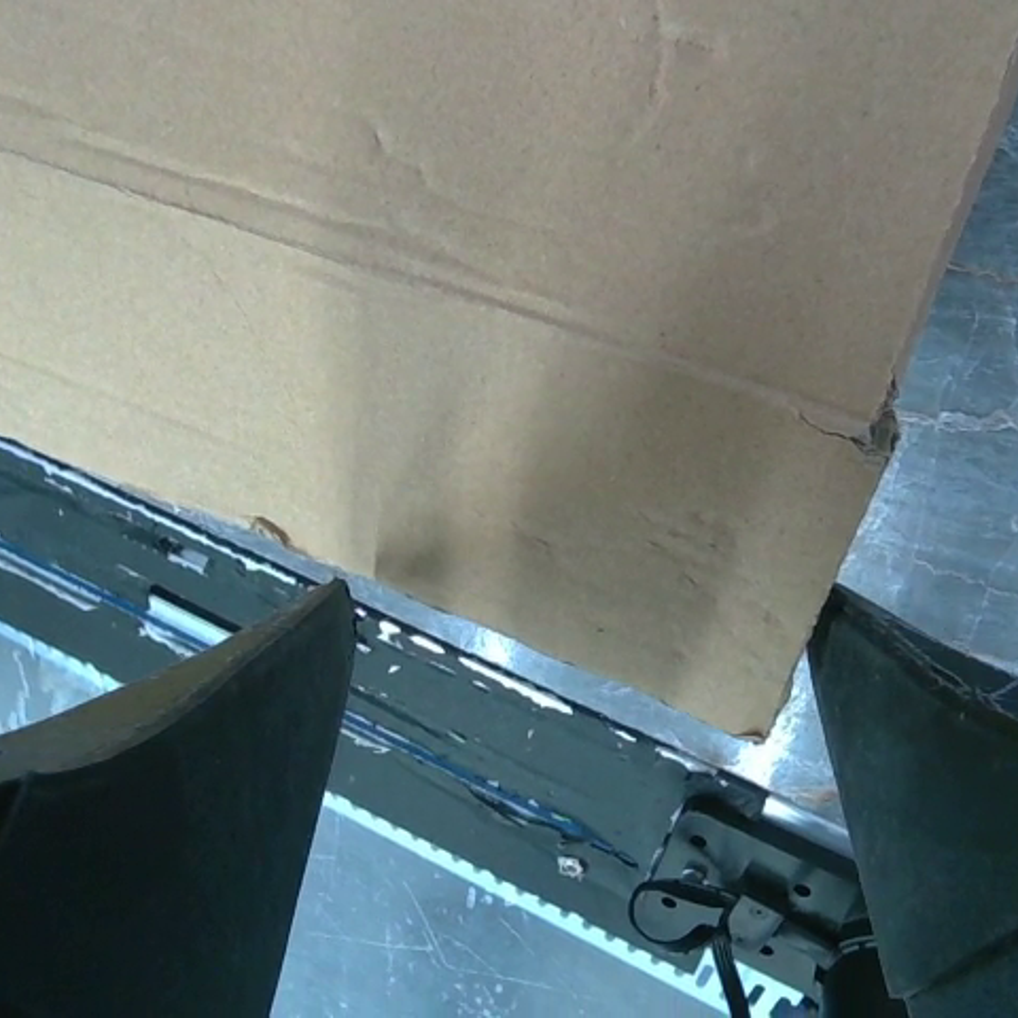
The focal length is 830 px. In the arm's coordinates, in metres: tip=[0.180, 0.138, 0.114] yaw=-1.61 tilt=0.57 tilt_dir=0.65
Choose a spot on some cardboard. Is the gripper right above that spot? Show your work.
Cardboard: at (524, 302)
Going straight down, the gripper lands at: (577, 605)
Offset right in the image ~ -0.004 m
Offset up in the image ~ 0.056 m
Image right, in the arm's axes = (cos(yaw), sin(yaw)) = (cos(-1.61), sin(-1.61)) = (-0.039, -0.999)
Image up, in the arm's axes = (-sin(yaw), cos(yaw)) = (0.999, -0.039)
Move = offset right * image right + offset up * image up = -0.004 * (-0.039, -0.999) + 0.056 * (0.999, -0.039) = (0.056, 0.002) m
New position = tip + move = (0.180, 0.138) + (0.056, 0.002) = (0.236, 0.140) m
Length of the move = sqrt(0.056**2 + 0.002**2) = 0.056 m
Lined up (within 0.02 m)? 0.056 >= 0.02, so no
